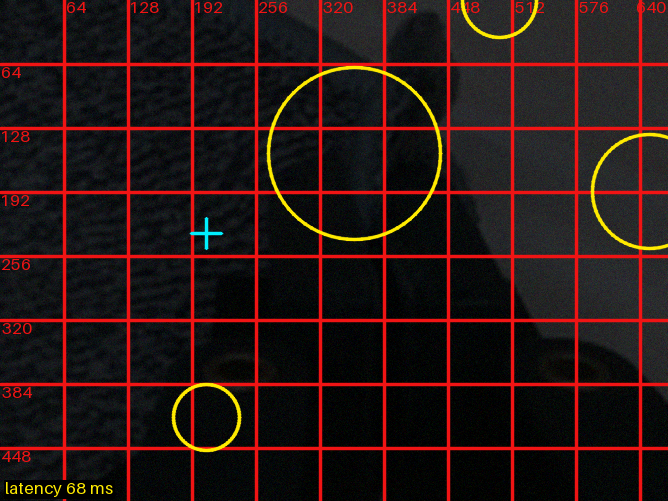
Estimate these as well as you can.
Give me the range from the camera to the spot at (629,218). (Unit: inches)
5.1in
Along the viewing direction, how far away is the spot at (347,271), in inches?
3.1in
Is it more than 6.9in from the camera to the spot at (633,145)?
No
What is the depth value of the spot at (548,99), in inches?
5.3in
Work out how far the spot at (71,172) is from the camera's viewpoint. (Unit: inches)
4.4in
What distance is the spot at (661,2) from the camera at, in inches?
5.6in
